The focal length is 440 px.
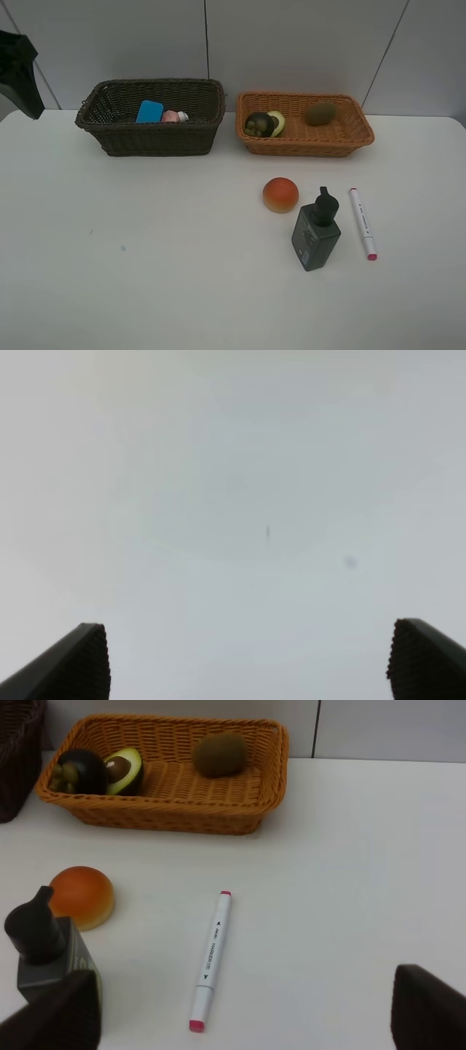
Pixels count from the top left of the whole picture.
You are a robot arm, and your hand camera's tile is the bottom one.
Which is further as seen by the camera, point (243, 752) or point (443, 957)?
point (243, 752)

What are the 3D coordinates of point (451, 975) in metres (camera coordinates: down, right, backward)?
(0.091, 0.208, -0.419)

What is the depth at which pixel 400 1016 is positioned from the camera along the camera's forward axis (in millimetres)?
106

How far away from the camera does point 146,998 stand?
410 millimetres

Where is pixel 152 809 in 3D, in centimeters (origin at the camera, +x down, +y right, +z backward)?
(-7.7, -8.9, -49.6)

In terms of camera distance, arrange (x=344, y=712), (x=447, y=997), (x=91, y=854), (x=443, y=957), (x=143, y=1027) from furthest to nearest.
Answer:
1. (x=344, y=712)
2. (x=91, y=854)
3. (x=443, y=957)
4. (x=143, y=1027)
5. (x=447, y=997)

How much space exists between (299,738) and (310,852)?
20.7 cm

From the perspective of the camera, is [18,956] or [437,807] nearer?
[18,956]

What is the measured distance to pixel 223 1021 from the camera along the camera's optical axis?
39.4 cm

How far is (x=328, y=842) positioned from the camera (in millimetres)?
543

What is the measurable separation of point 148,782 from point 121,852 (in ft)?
0.463

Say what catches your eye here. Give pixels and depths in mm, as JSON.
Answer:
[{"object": "marker", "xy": [211, 954], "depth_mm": 426}, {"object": "pump bottle", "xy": [43, 944], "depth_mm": 310}]

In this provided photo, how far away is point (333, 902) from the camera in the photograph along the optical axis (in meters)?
0.480

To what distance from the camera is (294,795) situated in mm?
609

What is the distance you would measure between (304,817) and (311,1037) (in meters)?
0.292

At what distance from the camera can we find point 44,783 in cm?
52.3

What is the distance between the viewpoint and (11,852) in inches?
21.46

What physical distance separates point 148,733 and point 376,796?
0.333m
